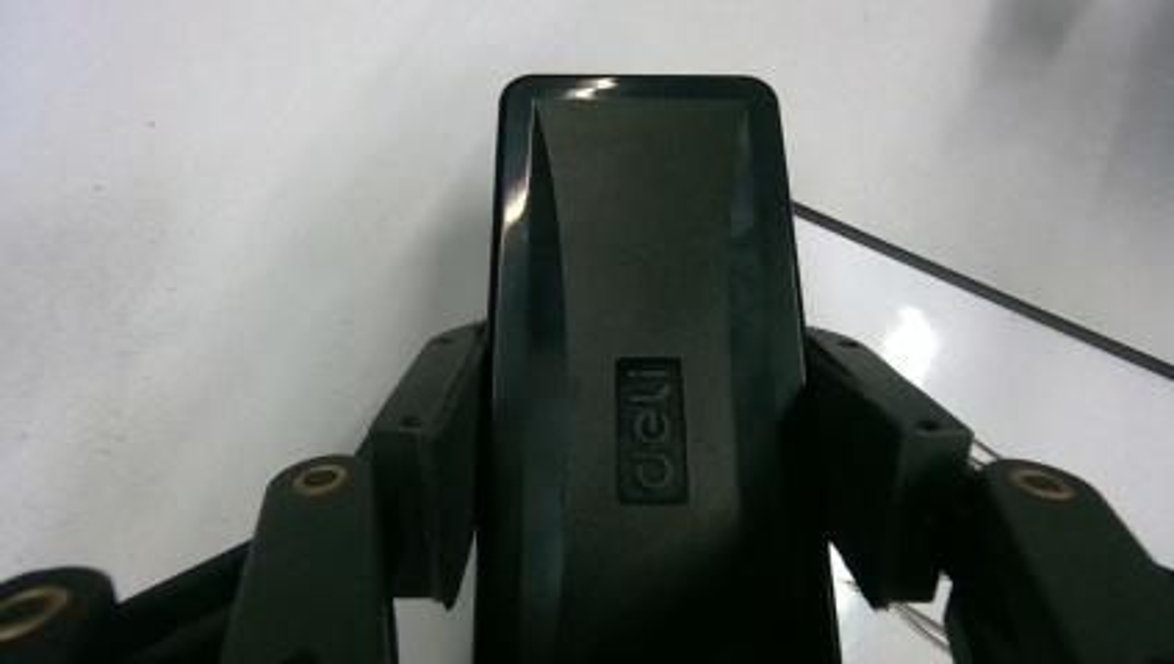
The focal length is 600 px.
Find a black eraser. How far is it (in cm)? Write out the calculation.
Pixel: (643, 374)
Opposite edges: (491, 366), (801, 373)
Size in the image = √((801 − 491)² + (373 − 366)²) = 310 px
Real size ≈ 4.3 cm
Distance = focal length × real size ÷ size in the image = 600 × 4.3 ÷ 310 = 8.3 cm
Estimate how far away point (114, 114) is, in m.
0.16
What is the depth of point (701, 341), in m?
0.08
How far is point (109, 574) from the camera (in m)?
0.12
